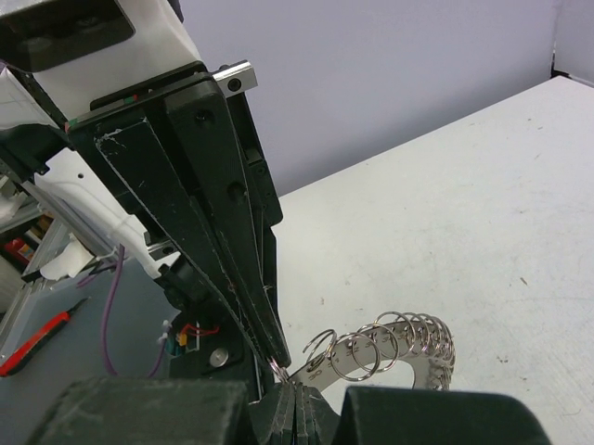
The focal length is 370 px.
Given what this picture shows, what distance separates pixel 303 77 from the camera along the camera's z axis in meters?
0.684

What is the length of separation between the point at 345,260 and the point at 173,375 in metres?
0.313

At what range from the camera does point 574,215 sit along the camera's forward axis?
488 mm

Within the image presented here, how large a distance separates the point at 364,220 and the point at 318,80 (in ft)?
0.926

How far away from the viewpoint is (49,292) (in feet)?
2.724

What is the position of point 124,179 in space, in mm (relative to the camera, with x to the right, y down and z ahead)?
(-64, -16, 136)

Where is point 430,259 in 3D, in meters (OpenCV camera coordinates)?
(0.194, 0.054, 0.523)

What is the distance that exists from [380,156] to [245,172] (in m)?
0.622

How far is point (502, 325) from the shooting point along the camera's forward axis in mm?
419

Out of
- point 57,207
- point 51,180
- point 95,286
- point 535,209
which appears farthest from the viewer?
point 95,286

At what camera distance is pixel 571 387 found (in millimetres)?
354

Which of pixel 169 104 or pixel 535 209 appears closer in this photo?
pixel 169 104

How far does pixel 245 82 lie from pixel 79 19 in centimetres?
6.3

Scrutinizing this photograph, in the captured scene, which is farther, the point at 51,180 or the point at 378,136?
the point at 378,136

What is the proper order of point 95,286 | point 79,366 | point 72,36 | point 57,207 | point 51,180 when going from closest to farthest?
1. point 72,36
2. point 51,180
3. point 79,366
4. point 57,207
5. point 95,286

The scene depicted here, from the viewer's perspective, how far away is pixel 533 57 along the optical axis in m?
0.750

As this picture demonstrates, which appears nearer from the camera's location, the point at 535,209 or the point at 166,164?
the point at 166,164

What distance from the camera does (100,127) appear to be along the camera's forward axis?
131 mm

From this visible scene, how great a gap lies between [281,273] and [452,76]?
0.531 m

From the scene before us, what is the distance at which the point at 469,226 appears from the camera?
539 mm

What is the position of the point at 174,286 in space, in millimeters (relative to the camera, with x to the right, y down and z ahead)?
(-161, 87, 488)

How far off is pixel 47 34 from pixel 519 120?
2.497 ft

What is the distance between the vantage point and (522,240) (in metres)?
0.489
